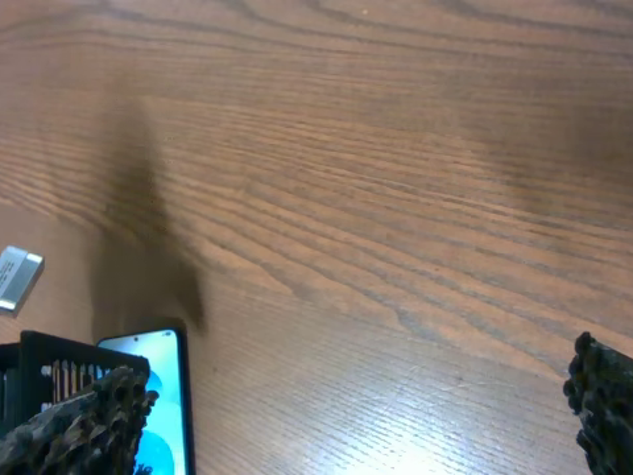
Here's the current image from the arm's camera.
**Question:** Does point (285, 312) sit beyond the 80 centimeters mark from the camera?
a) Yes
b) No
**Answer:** b) No

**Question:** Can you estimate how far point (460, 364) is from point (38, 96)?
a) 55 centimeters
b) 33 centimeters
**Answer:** a) 55 centimeters

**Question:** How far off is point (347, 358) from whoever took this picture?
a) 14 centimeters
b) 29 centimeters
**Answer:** b) 29 centimeters

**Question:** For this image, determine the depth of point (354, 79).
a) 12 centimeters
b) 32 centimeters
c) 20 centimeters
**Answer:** b) 32 centimeters

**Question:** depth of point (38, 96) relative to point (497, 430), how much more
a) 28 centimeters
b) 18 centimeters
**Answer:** a) 28 centimeters

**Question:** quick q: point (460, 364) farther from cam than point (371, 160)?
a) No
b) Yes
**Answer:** a) No

